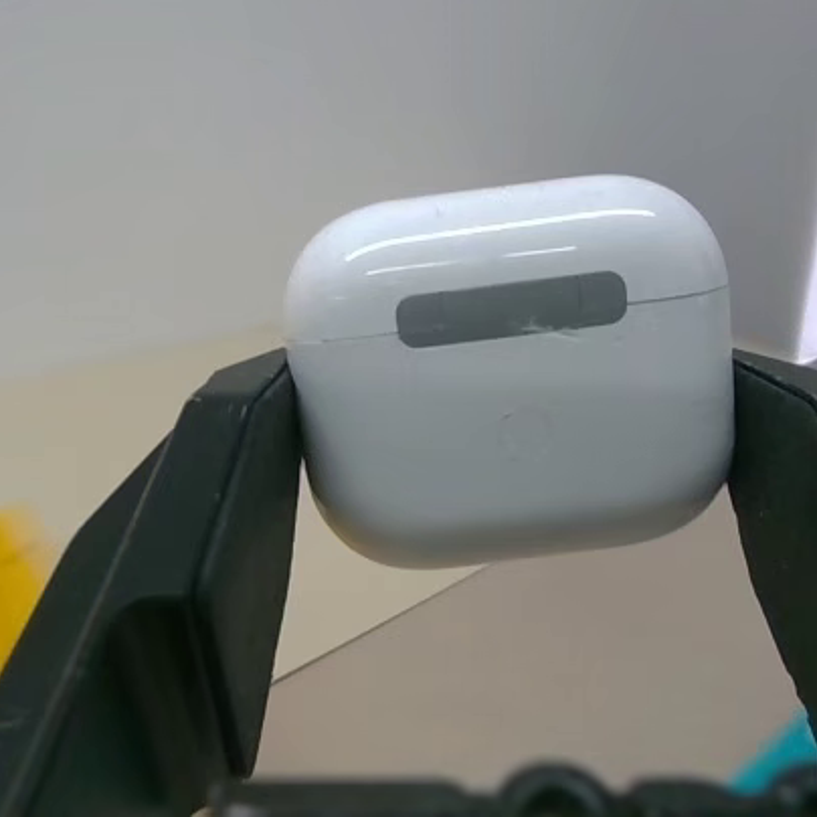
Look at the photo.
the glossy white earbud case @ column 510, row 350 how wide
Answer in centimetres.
The glossy white earbud case @ column 510, row 350: about 4.9 cm.

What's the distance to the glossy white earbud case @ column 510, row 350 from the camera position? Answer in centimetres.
About 8.7 cm from the camera.

